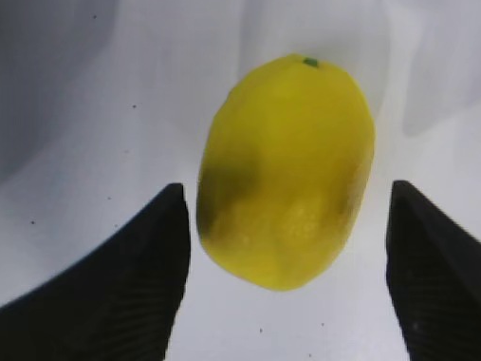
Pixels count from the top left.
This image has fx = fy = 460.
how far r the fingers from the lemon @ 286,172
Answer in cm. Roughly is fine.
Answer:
1
